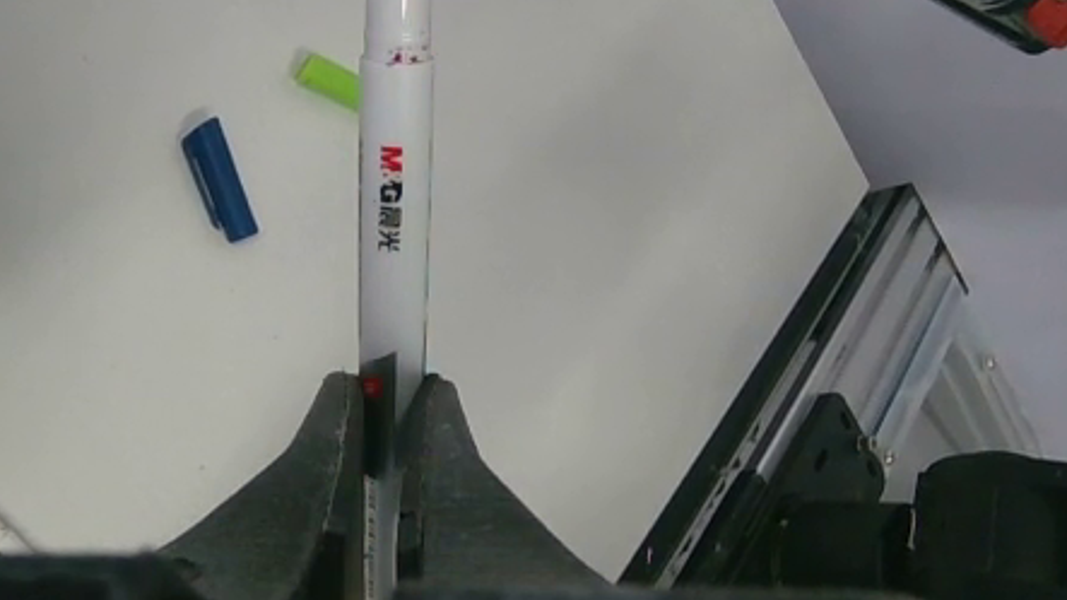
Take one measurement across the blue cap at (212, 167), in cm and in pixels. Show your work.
Actual size ≈ 4.6 cm
Edge pixels: (194, 117), (239, 241)
Size in the image = √((239 - 194)² + (241 - 117)²) = 132 px
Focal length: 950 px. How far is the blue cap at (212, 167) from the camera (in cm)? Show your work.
Depth = focal length × actual size / size in the image = 950 × 4.6 / 132 = 33.1 cm
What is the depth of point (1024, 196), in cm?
60.0
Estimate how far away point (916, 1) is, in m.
0.568
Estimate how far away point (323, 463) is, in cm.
10.5
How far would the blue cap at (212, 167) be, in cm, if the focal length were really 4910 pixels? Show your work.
Depth = focal length × actual size / size in the image = 4910 × 4.6 / 132 = 171.1 cm
